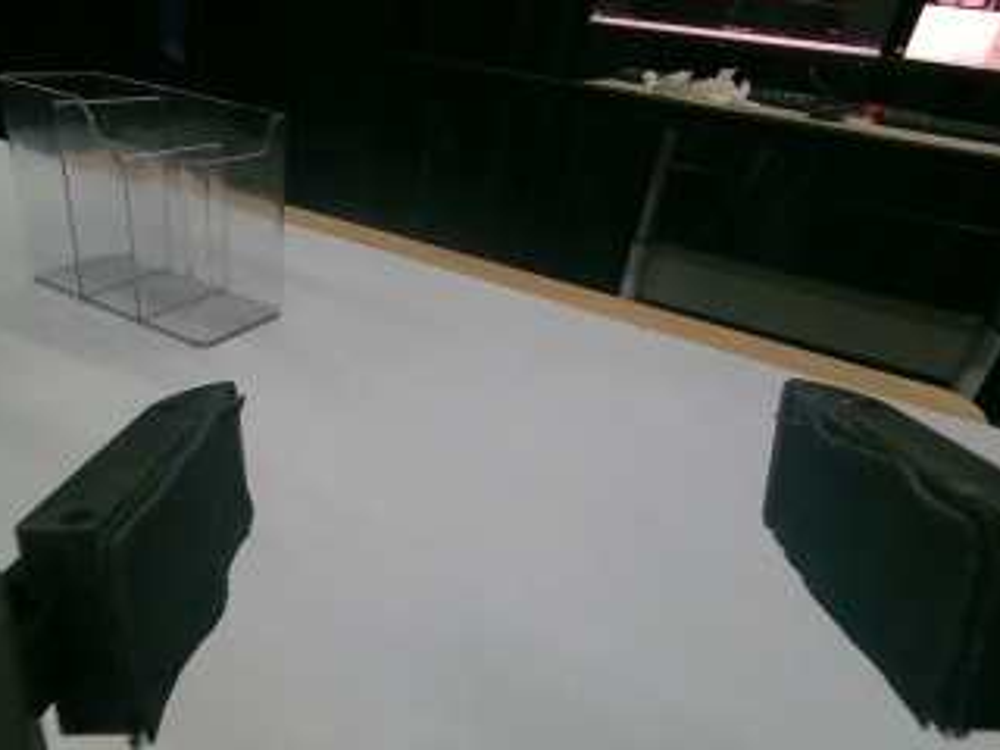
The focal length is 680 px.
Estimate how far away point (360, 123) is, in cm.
157.6
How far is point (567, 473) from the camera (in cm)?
26.6
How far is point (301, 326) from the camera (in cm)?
35.2
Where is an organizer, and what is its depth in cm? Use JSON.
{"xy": [151, 164], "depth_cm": 28.2}
